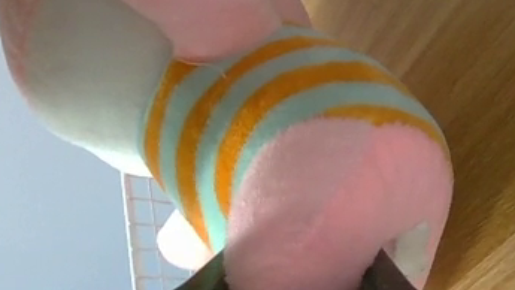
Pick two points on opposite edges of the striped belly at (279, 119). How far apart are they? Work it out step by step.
Actual span ≈ 6.7 cm
Endpoints: (152, 175), (389, 72)
Span in pixels = √((389 − 152)² + (175 − 72)²) = 258 px
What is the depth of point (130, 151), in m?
0.16
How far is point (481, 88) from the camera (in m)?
0.18
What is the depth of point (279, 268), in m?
0.11
